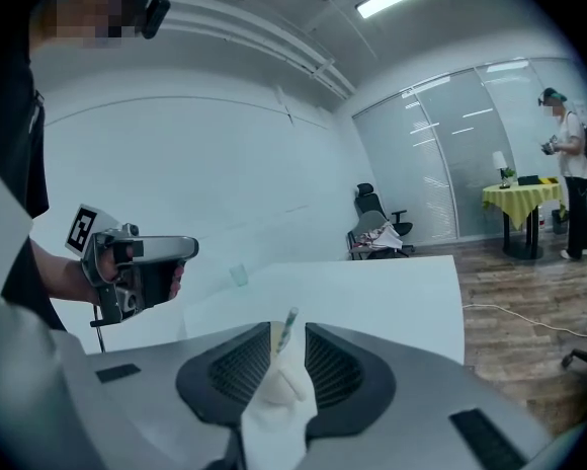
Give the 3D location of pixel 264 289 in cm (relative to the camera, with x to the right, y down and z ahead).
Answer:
(-11.9, 22.3, 59.9)

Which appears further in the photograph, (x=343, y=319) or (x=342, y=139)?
(x=342, y=139)

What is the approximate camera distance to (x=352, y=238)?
72.93 inches

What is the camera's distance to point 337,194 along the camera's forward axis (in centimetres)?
181.2

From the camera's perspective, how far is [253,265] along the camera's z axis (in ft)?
3.187

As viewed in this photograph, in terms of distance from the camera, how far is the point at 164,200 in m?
0.666

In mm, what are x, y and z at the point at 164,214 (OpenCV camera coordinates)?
(-682, -119, 661)

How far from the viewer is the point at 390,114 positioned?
171.7 centimetres

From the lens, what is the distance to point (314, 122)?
175.7 cm

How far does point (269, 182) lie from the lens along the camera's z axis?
3.803 feet

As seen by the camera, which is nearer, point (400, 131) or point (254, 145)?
point (254, 145)

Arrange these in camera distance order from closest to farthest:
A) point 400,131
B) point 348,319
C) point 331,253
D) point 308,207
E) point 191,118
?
point 348,319, point 191,118, point 308,207, point 331,253, point 400,131

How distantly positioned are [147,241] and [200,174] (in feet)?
2.863

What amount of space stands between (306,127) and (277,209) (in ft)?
3.930

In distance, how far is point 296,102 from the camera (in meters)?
1.584

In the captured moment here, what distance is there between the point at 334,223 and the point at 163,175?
157.0 cm

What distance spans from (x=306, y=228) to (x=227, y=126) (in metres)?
1.051
